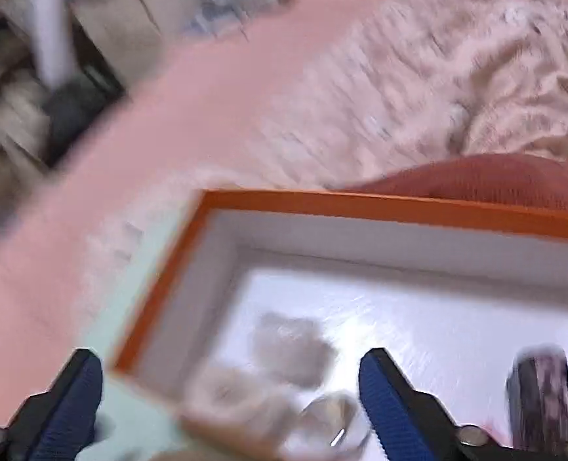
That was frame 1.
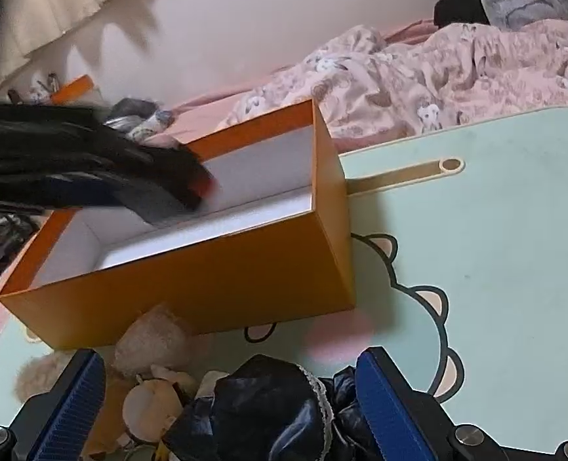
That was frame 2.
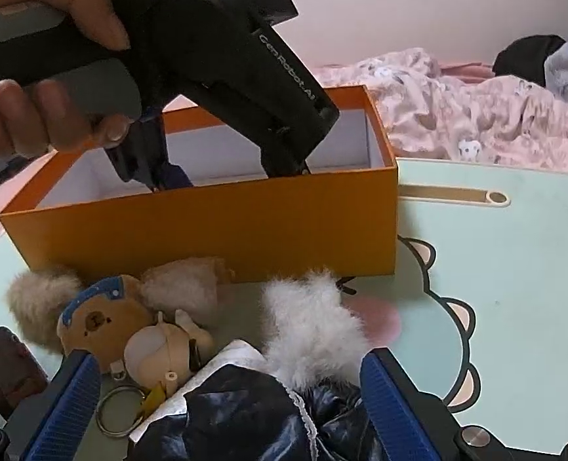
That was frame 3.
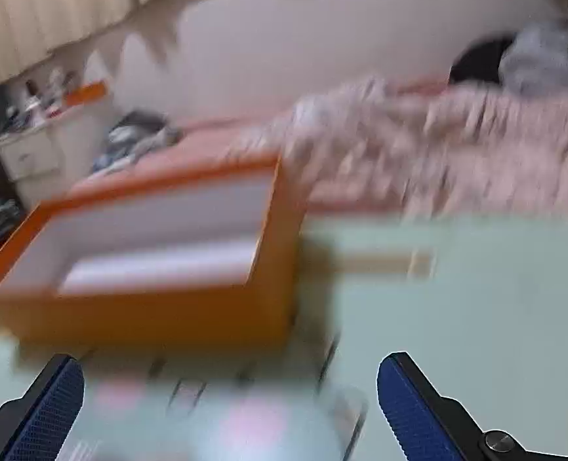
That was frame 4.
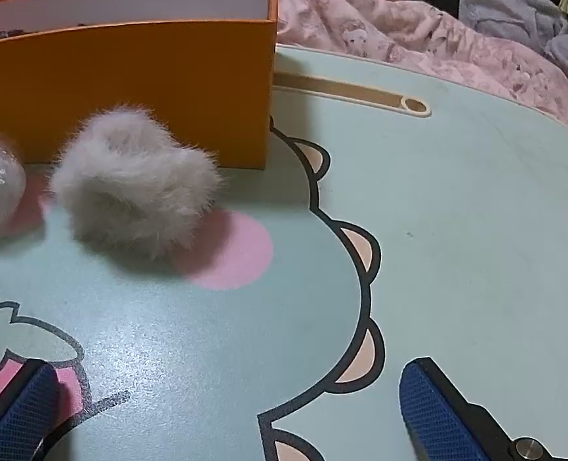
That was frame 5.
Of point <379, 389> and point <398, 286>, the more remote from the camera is point <398, 286>.
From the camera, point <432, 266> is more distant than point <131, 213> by one inch.
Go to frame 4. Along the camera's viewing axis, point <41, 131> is fifty-one inches out.
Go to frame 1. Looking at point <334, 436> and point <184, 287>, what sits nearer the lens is point <334, 436>.
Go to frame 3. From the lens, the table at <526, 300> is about seven inches away.
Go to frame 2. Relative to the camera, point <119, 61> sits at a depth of fifty-eight inches.
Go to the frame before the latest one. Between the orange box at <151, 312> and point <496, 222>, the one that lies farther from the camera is point <496, 222>.
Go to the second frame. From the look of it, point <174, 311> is eight inches from the camera.
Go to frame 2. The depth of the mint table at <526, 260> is seven inches.
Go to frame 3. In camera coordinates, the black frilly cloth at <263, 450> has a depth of four inches.
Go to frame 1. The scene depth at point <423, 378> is eight inches.
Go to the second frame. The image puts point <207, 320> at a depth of nine inches.
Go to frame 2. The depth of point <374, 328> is eight inches.
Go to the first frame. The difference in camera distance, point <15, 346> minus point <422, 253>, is fifteen inches.
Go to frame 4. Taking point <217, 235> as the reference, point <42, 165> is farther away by forty-one inches.
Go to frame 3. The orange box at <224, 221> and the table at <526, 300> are seven inches apart.
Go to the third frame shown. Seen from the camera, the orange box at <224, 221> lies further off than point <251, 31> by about two inches.
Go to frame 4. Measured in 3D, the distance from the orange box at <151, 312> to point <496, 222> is ten inches.
